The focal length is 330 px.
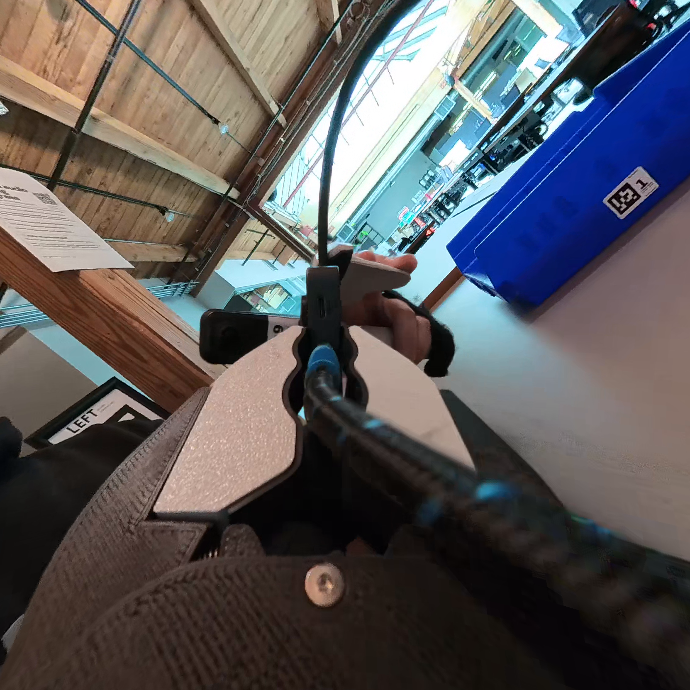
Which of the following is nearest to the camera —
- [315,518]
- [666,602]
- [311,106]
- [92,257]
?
[666,602]

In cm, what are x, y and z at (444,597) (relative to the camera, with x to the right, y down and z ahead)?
(1.4, 3.7, 4.9)

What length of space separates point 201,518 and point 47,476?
36.0 centimetres

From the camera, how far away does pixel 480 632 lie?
4.6 cm

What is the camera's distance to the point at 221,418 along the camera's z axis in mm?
82

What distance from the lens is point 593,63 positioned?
2781 mm

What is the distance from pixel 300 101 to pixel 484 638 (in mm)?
6130

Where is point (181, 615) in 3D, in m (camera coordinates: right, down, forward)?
(-0.023, 0.038, 0.044)

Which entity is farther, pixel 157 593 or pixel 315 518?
pixel 315 518

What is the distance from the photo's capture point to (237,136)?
4602mm

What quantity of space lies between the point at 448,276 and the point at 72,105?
2.937 meters

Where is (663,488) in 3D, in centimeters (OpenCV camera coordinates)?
(15.6, 7.1, 17.3)

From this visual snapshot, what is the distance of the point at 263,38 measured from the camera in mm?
3782

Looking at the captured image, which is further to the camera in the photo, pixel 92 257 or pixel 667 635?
pixel 92 257

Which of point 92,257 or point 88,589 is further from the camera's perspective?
point 92,257

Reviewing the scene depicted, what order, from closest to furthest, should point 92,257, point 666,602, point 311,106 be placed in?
point 666,602
point 92,257
point 311,106

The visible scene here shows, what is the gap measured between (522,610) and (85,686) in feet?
0.191

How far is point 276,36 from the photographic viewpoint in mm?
3957

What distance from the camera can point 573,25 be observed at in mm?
4593

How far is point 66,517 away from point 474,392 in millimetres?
409

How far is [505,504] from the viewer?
67mm

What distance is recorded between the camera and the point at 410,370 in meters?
0.103

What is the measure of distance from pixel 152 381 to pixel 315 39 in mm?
5658
